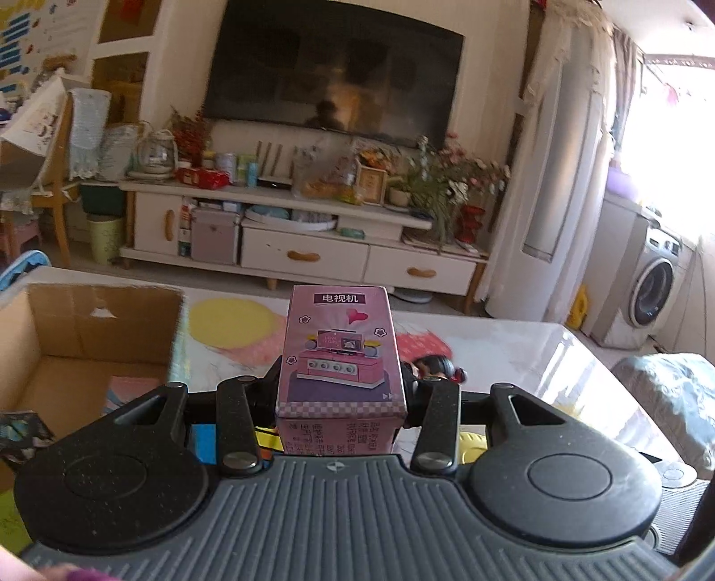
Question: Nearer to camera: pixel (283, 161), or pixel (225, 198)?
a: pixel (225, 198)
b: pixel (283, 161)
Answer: a

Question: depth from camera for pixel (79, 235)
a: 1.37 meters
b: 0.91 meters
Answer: a

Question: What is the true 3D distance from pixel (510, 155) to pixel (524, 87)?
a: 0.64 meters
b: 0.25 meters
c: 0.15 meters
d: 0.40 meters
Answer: d

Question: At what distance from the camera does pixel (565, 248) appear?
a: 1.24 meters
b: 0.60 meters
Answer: a

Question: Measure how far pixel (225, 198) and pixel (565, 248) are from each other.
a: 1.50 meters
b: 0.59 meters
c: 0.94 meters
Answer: a

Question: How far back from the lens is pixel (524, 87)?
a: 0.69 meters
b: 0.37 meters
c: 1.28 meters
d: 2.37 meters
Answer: c

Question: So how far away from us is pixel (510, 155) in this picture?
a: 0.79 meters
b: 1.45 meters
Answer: b

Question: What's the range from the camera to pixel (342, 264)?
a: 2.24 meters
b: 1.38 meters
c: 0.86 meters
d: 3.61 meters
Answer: b

